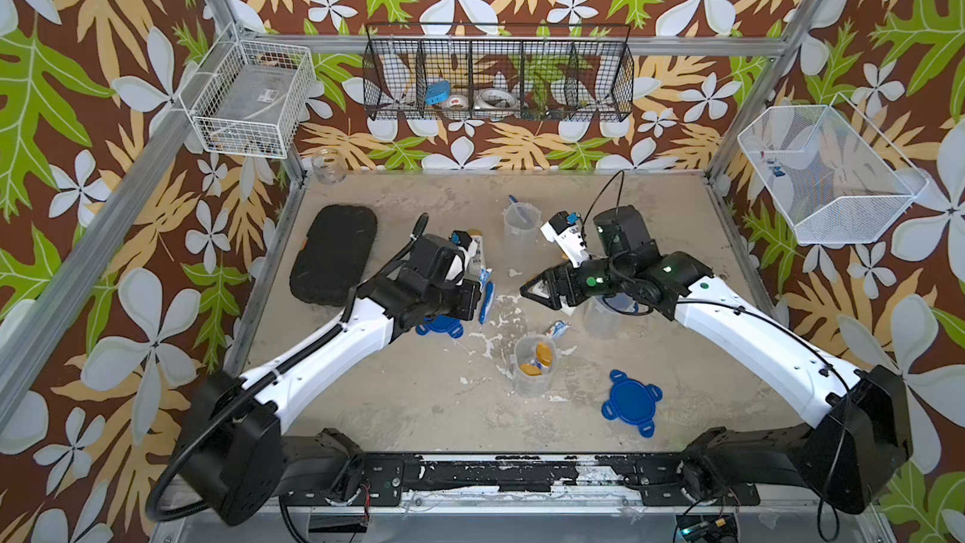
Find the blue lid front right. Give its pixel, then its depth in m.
(633, 401), 0.840 m
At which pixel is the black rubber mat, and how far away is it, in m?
(331, 263), 0.964 m
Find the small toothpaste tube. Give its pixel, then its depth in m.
(559, 328), 0.931 m
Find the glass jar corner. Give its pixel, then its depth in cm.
(330, 165), 124.0 cm
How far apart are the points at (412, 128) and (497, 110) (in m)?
0.33
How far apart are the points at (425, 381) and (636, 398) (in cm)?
41.6
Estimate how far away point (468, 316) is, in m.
0.72
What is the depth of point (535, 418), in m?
0.83
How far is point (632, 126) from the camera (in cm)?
115.6
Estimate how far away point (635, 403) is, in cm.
83.5
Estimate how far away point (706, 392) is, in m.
0.86
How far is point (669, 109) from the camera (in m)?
1.11
